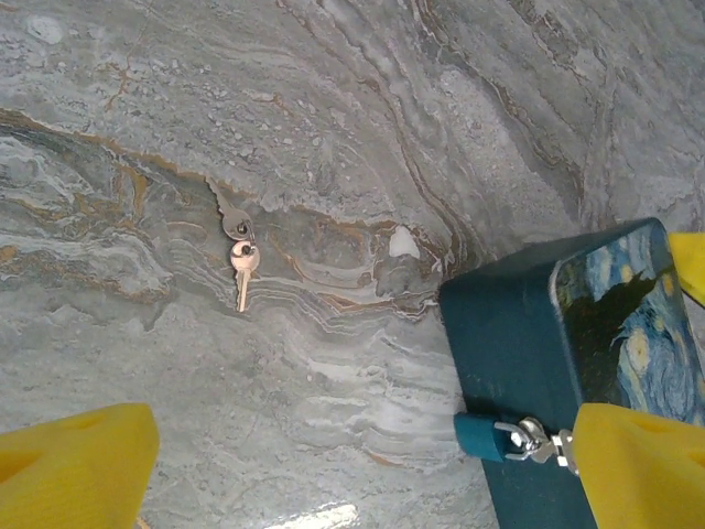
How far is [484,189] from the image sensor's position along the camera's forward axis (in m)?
0.28

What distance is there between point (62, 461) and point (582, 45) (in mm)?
466

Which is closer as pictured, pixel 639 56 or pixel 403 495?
pixel 403 495

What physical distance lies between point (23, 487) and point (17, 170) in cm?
13.0

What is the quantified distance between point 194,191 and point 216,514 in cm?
13.1

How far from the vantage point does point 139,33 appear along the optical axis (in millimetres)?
176

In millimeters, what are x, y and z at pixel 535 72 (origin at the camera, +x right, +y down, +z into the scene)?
(140, -152, 338)

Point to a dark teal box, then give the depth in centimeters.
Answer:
(518,331), 20.2 centimeters

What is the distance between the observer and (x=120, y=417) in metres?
0.08

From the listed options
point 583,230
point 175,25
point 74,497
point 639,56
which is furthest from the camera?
point 639,56

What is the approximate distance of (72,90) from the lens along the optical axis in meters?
0.16

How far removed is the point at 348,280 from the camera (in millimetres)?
218

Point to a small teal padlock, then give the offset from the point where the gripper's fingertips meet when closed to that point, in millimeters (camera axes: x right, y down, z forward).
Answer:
(485,433), offset (65, 53, 132)

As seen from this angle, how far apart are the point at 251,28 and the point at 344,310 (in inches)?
5.63

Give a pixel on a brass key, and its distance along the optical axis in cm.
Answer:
(243, 270), 18.8 cm

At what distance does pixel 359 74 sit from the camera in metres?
0.24

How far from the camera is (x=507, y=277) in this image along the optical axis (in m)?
0.21

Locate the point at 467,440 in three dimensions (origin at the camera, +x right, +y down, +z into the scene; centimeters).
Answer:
(6.0, 9.6, 23.7)

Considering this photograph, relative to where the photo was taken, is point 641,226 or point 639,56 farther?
point 639,56

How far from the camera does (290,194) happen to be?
0.674 feet
